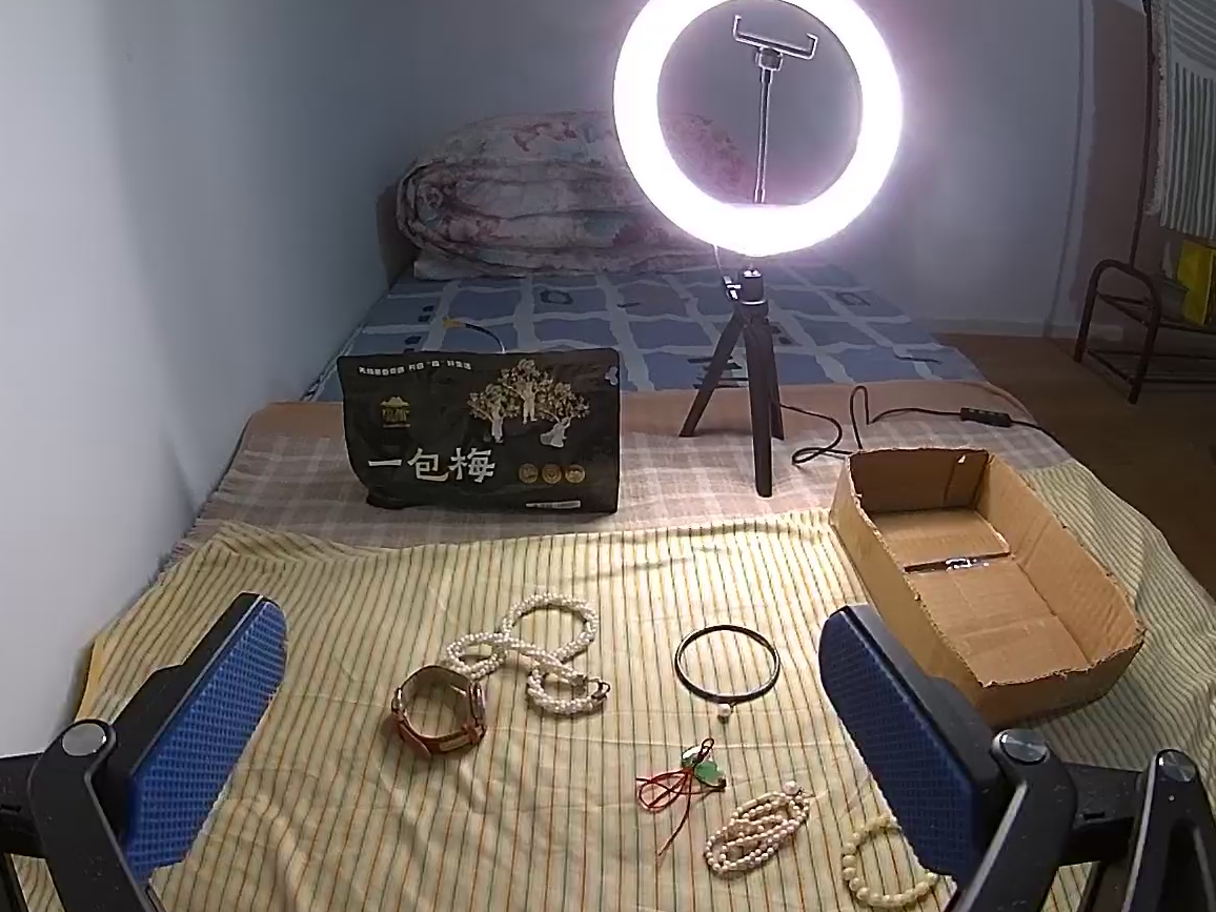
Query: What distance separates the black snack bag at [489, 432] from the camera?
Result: 542 mm
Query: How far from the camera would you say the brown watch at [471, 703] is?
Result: 360 mm
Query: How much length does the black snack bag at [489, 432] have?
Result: 235 mm
